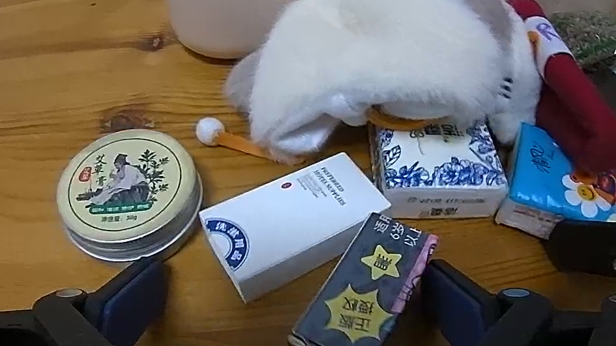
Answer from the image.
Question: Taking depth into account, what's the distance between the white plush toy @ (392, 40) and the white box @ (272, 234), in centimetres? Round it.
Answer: I get 8 centimetres.

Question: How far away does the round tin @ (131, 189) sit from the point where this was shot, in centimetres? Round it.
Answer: 16 centimetres or so.

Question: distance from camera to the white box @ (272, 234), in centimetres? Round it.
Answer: Close to 16 centimetres.

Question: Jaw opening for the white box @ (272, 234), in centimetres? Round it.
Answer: Somewhere near 3 centimetres.

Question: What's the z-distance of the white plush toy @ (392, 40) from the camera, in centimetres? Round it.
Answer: About 16 centimetres.

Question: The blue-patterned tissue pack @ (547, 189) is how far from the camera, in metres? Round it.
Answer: Depth: 0.16 metres.

